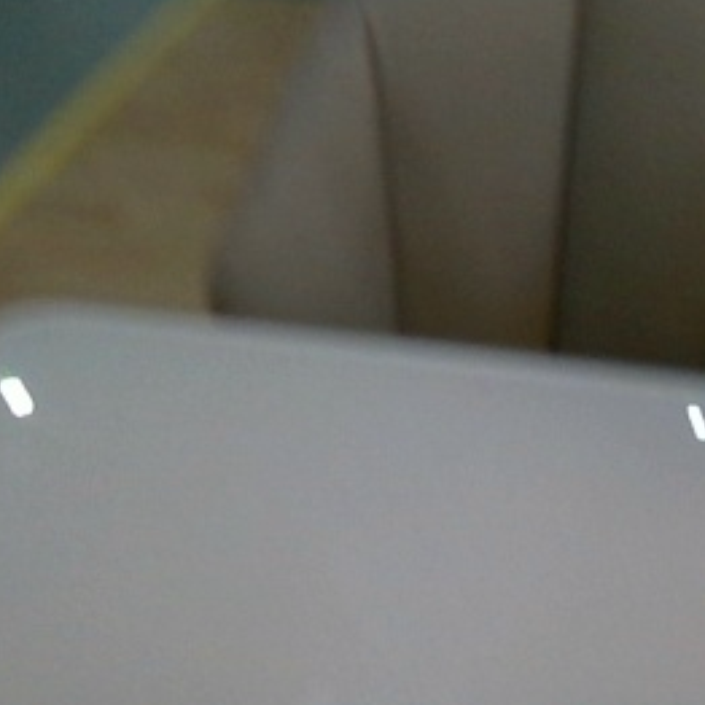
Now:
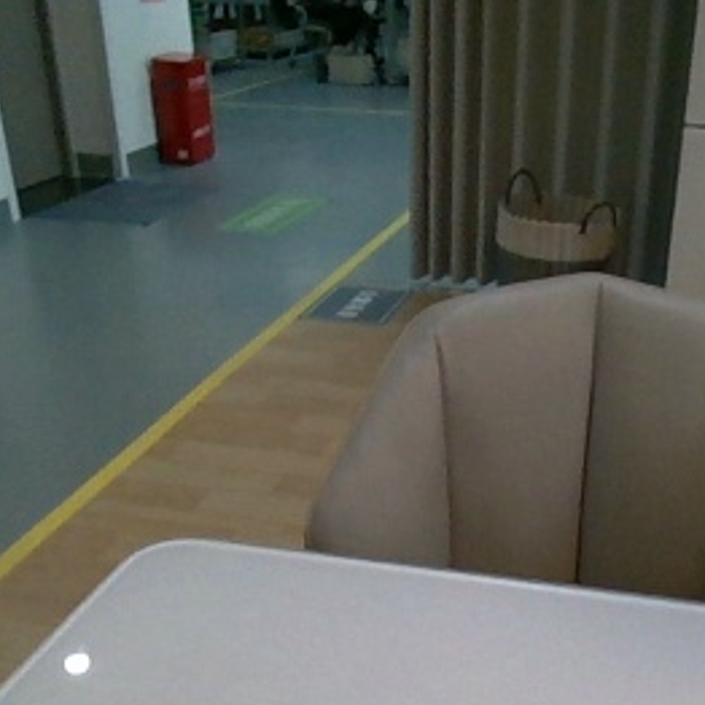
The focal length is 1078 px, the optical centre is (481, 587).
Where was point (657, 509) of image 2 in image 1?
[658, 252]
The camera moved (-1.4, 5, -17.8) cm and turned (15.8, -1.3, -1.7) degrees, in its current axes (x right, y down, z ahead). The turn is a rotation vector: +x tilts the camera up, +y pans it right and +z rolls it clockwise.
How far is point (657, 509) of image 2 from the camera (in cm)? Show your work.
Match in image 1: (658, 252)
Lens distortion: small
Corrected for the turn = (658, 252) rotated by (-15.8, 1.3, 1.7) degrees = (680, 564)
Shift in y = 564 − 509 = 55 px
Pixels from centre = 564 − 587 = -23 px
Depth = (focal length × move down − pixels from centre × move ahead) ÷ shift = (1078 × 5 − (-23) × (-17.8)) ÷ 55 = (5390 − 409.4) ÷ 55 = 4980.6 ÷ 55 = 90.6 cm
